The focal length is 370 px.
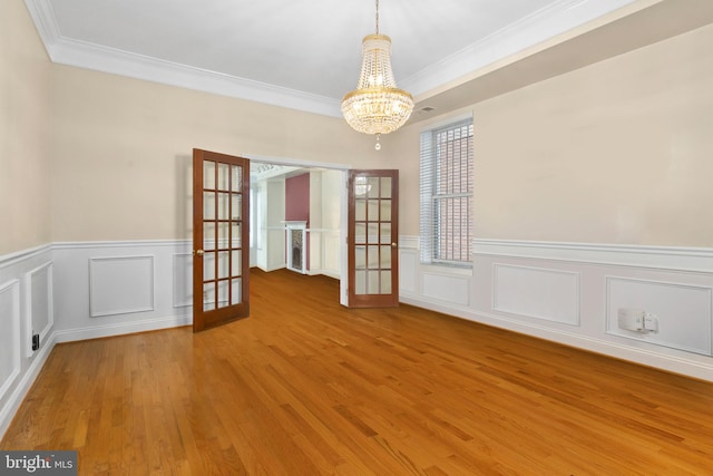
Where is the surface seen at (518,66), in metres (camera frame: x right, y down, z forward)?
(1.53, -1.62, 3.50)

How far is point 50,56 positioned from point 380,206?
3.94 meters

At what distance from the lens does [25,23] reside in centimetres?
267

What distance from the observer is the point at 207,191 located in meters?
4.15

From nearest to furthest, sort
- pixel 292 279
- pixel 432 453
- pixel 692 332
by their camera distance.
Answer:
pixel 432 453 < pixel 692 332 < pixel 292 279

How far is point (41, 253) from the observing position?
3064mm

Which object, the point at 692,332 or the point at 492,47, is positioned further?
the point at 492,47

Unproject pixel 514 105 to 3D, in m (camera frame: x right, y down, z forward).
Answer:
(1.74, -1.46, 4.09)

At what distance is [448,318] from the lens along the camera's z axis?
468cm

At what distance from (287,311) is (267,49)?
3.16 m

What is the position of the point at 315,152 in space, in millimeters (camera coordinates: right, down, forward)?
(-565, -1193, 5160)

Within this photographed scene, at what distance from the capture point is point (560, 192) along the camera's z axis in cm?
370

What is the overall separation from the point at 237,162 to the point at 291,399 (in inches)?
117

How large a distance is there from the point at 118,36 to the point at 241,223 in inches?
86.8

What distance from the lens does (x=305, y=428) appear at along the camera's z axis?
210 cm

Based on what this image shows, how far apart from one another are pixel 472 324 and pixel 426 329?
630mm

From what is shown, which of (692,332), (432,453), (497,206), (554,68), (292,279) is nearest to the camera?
(432,453)

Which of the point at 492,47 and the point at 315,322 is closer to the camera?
the point at 492,47

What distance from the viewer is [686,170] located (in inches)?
115

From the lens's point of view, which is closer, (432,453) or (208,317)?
(432,453)

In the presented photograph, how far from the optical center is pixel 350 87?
15.5 ft

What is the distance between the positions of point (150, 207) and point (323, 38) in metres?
2.54

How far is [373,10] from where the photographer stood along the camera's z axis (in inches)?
120
